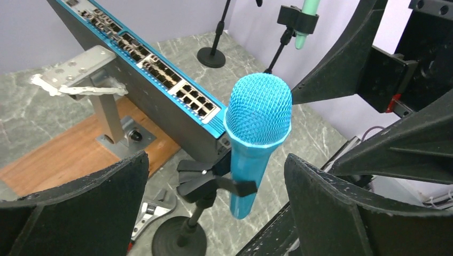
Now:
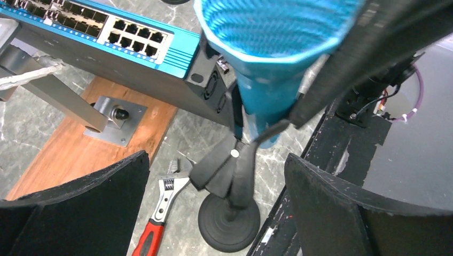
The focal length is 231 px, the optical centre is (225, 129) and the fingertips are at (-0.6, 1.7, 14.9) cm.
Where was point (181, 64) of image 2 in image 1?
[219, 130]
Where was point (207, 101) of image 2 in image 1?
[217, 155]
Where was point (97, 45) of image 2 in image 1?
[166, 93]
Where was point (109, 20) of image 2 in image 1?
[181, 82]
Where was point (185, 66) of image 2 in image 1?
[221, 132]
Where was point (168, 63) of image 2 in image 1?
[210, 125]
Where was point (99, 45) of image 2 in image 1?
[168, 94]
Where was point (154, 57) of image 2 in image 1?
[202, 117]
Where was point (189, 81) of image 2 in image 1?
[220, 141]
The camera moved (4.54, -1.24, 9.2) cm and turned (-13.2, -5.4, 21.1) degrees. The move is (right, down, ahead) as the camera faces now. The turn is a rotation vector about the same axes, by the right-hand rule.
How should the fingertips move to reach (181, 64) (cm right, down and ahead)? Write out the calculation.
In image 1: (219, 130)
Lens distortion: small
With the camera's turn undone = (219, 130) rotated by (13.2, 5.4, -21.1) degrees = (231, 75)
Disparity in x = 231 - 181 = 50 px
Pixels from centre = 231 - 225 = 6 px
Depth = (focal length * move right - pixels from centre * move ahead) / disparity = (231 * 4.54 - 6 * 9.2) / 50 = (1048.74 - 55.2) / 50 = 993.54 / 50 = 19.9 cm
Right of the camera = (x - centre x) * depth / focal length = (181 - 225) * 19.9 / 231 = -3.8 cm
Down from the camera = (y - centre y) * depth / focal length = (64 - 129) * 19.9 / 231 = -5.6 cm
Offset = (right, down, depth) - fingertips = (-3.8, -5.6, 19.9) - (-0.6, 1.7, 14.9) = (-3.2, -7.3, 5.0) cm
Would the fingertips close on that exact spot? no
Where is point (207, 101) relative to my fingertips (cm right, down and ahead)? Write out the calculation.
In image 1: (217, 155)
Lens distortion: small
With the camera's turn undone = (217, 155) rotated by (13.2, 5.4, -21.1) degrees = (239, 100)
Disparity in x = 239 - 207 = 32 px
Pixels from centre = 239 - 225 = 14 px
Depth = (focal length * move right - pixels from centre * move ahead) / disparity = (231 * 4.54 - 14 * 9.2) / 32 = (1048.74 - 128.8) / 32 = 919.94 / 32 = 28.7 cm
Right of the camera = (x - centre x) * depth / focal length = (207 - 225) * 28.7 / 231 = -2.2 cm
Down from the camera = (y - centre y) * depth / focal length = (101 - 129) * 28.7 / 231 = -3.5 cm
Offset = (right, down, depth) - fingertips = (-2.2, -3.5, 28.7) - (-0.6, 1.7, 14.9) = (-1.6, -5.2, 13.8) cm
Would the fingertips close on that exact spot? no
